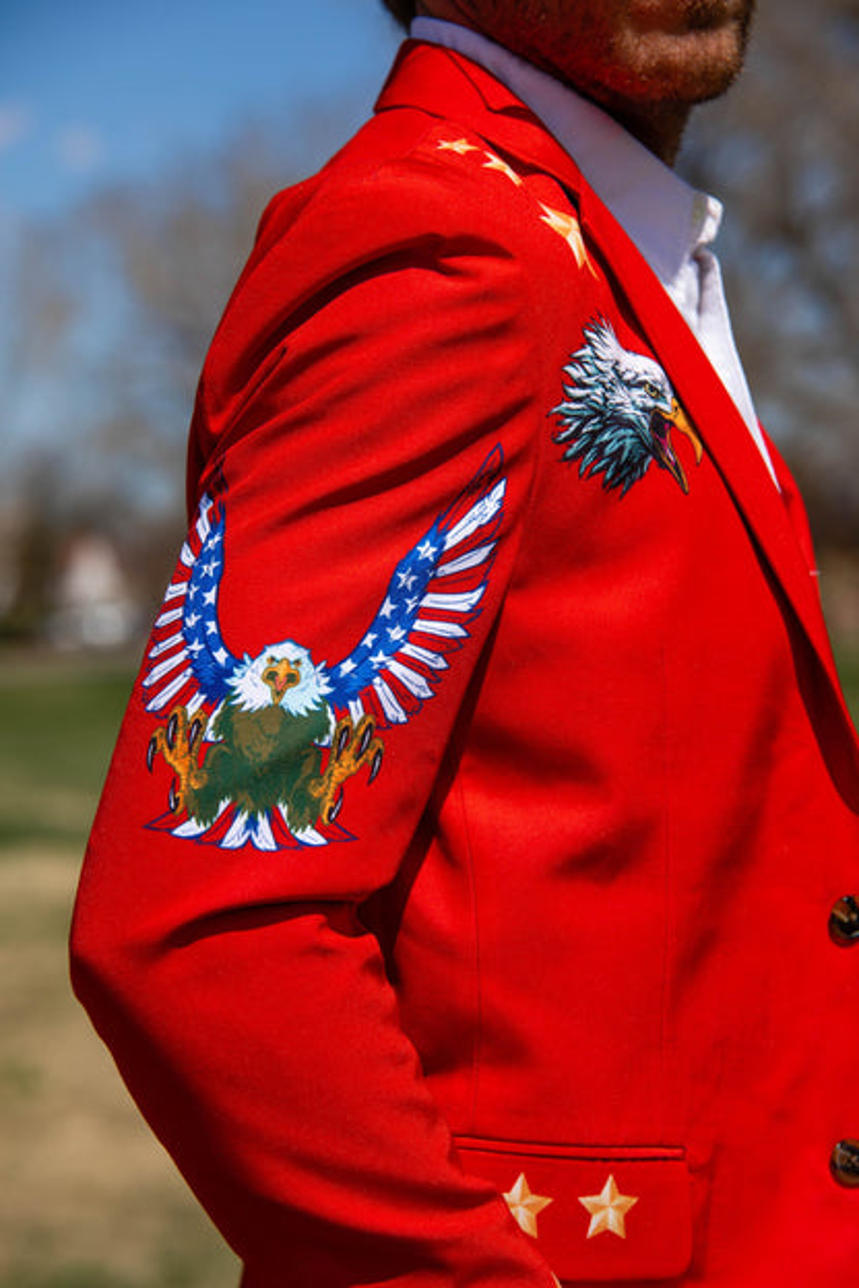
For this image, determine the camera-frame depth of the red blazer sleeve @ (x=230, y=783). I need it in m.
approximately 0.954 meters
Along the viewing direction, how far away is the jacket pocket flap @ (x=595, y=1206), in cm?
approximately 100.1 centimeters
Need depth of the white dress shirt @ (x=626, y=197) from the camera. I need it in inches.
approximately 45.9 inches
